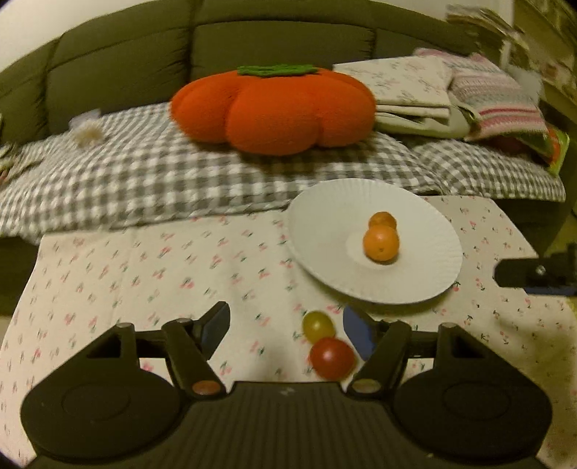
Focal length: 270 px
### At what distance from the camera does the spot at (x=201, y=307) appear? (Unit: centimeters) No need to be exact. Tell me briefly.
The depth of the spot at (x=201, y=307) is 26 centimetres.

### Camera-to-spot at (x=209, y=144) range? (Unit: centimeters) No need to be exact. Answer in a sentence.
Along the camera's viewing axis, the spot at (x=209, y=144) is 40 centimetres out.

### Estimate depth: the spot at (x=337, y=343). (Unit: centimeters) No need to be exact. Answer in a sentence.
In camera coordinates, the spot at (x=337, y=343) has a depth of 20 centimetres.

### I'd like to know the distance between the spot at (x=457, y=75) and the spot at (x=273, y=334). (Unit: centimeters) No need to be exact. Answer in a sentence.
Taking depth into account, the spot at (x=457, y=75) and the spot at (x=273, y=334) are 72 centimetres apart.

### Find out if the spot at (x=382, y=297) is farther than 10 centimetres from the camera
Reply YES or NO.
YES

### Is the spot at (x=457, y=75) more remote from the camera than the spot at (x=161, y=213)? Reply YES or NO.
YES

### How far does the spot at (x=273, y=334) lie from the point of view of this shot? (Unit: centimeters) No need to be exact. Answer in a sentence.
Looking through the camera, the spot at (x=273, y=334) is about 24 centimetres away.

